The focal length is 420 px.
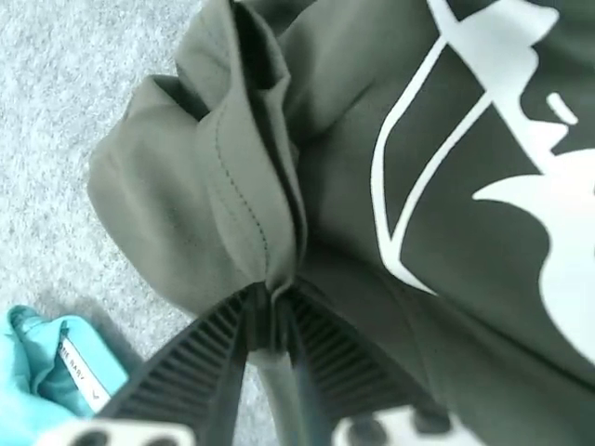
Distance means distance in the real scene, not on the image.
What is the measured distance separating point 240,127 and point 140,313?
3.92 inches

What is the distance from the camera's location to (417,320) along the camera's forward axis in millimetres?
127

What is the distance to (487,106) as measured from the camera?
4.62 inches

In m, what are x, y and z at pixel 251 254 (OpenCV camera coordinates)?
(-0.014, 0.010, 0.135)

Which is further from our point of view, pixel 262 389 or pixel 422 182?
pixel 262 389

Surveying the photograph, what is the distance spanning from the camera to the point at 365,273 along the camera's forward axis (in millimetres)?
136

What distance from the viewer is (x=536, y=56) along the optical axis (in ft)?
0.366

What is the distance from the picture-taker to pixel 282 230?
0.418ft

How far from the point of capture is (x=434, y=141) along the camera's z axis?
0.123 metres

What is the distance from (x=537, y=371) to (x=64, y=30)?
266 mm

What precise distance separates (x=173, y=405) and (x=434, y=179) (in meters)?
0.091

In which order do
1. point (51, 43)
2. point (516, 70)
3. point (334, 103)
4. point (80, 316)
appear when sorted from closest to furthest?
point (516, 70) → point (334, 103) → point (80, 316) → point (51, 43)

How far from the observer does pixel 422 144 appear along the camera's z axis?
0.410ft

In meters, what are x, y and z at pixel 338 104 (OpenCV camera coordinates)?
(0.014, -0.039, 0.137)

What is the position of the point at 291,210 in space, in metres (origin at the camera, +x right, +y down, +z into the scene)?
(-0.001, -0.004, 0.130)

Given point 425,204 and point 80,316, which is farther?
point 80,316

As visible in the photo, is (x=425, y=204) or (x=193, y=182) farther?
(x=193, y=182)

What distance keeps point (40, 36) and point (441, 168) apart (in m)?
0.240

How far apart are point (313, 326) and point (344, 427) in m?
0.034

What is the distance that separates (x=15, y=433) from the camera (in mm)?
187

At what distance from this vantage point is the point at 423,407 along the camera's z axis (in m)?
0.081

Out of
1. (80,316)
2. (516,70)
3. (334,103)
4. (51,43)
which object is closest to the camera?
(516,70)

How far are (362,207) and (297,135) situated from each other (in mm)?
34
